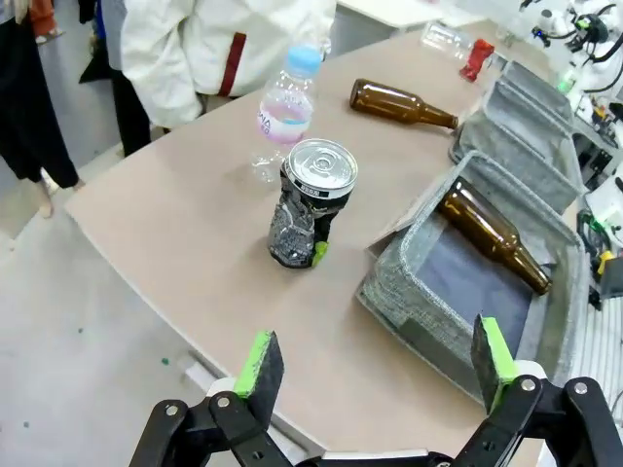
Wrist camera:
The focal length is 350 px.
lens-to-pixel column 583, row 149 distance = 177.3 cm
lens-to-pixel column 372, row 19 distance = 104.7 cm
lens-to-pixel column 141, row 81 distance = 57.0 cm
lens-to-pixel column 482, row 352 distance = 11.6 cm
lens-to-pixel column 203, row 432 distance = 8.7 cm
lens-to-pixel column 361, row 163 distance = 48.1 cm
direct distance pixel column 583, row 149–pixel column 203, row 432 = 255.6 cm
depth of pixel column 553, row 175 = 44.9 cm
